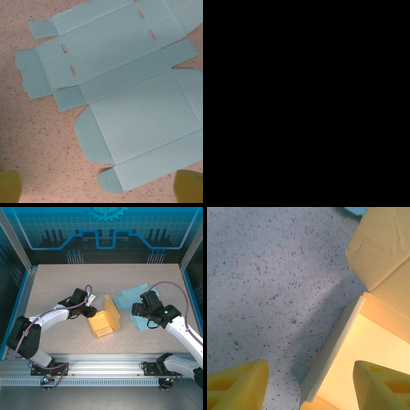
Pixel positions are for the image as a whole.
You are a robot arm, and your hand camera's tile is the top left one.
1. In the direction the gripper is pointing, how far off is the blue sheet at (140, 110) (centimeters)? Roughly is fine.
18
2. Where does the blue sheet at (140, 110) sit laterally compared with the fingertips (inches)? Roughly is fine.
right: 3
